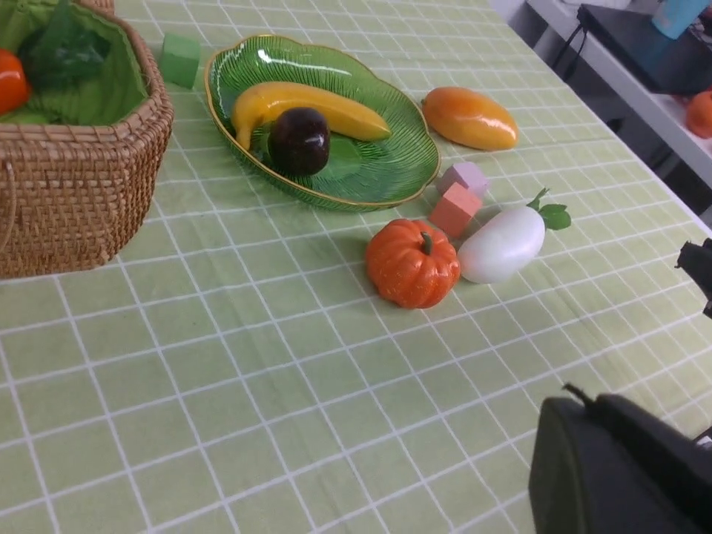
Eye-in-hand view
Query: Length of the straight line joining the surface at column 153, row 434 and the white shelf seen at column 702, row 157?
Options: 265 millimeters | 533 millimeters | 1073 millimeters | 2159 millimeters
Result: 1073 millimeters
Query: Which is nearest the camera out of the surface at column 455, row 479 and the white shelf seen at column 702, row 157?
Options: the surface at column 455, row 479 | the white shelf seen at column 702, row 157
Result: the surface at column 455, row 479
Query: Let me know the depth of the surface at column 479, row 406.
Options: 315 millimeters | 175 millimeters | 567 millimeters
Result: 567 millimeters
Query: Looking at this photo, what's the depth of the surface at column 25, row 174?
Options: 392 millimeters | 1517 millimeters | 771 millimeters | 199 millimeters
Result: 392 millimeters
Query: Determine whether the surface at column 417, row 411 or the surface at column 389, row 68 is closer to the camera.
Options: the surface at column 389, row 68 | the surface at column 417, row 411
Result: the surface at column 417, row 411
Query: Checking: how far is the surface at column 417, row 411 from the surface at column 262, row 162?
Options: 276 millimeters | 570 millimeters | 397 millimeters | 819 millimeters
Result: 276 millimeters
